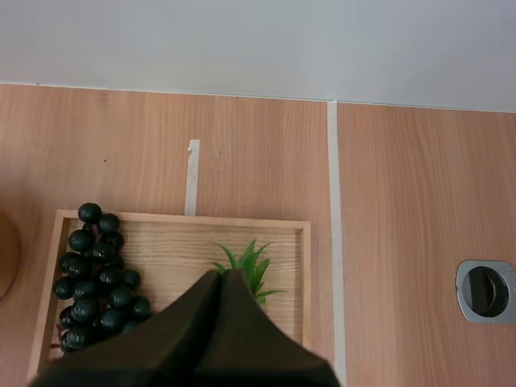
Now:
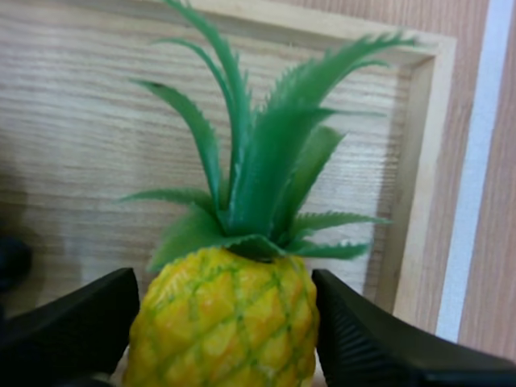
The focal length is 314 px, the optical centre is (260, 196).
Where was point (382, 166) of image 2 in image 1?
[294, 269]
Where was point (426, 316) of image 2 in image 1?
[328, 335]
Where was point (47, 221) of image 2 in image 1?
[164, 306]
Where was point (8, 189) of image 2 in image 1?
[149, 294]
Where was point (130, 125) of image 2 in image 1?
[194, 264]
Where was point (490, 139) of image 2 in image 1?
[341, 251]
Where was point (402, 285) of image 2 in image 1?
[305, 317]
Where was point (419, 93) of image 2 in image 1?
[302, 240]
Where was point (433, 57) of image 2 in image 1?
[302, 229]
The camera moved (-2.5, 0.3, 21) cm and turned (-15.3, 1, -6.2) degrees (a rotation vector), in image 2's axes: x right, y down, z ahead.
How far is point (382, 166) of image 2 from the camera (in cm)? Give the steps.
Match in image 1: (294, 269)
Lens distortion: small
With the camera's turn undone = (294, 269) rotated by (15.3, -1, 6.2) degrees = (284, 187)
Disparity in x = 284 - 382 = -98 px
Pixels from centre = 284 - 260 = 24 px
Depth = (focal length * move right - pixels from centre * move ahead) / disparity = (314 * (-2.5) - 24 * 21) / (-98) = (-785 - 504) / (-98) = -1289 / (-98) = 13.2 cm
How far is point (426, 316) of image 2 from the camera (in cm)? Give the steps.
Match in image 1: (328, 335)
Lens distortion: small
With the camera's turn undone = (328, 335) rotated by (15.3, -1, 6.2) degrees = (307, 249)
Disparity in x = 307 - 426 = -119 px
Pixels from centre = 307 - 260 = 47 px
Depth = (focal length * move right - pixels from centre * move ahead) / disparity = (314 * (-2.5) - 47 * 21) / (-119) = (-785 - 987) / (-119) = -1772 / (-119) = 14.9 cm
